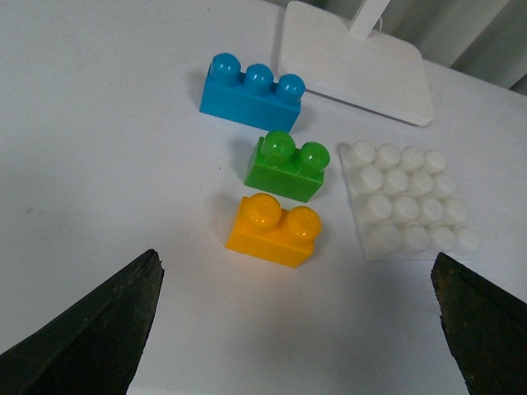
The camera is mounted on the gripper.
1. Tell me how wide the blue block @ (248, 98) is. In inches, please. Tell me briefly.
Roughly 2.4 in.
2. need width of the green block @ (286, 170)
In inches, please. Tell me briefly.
Approximately 2.5 in.
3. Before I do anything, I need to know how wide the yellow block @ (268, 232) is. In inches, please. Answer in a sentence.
I'd estimate 2.4 in.
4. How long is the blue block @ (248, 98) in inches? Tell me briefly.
Best guess, 3.7 in.
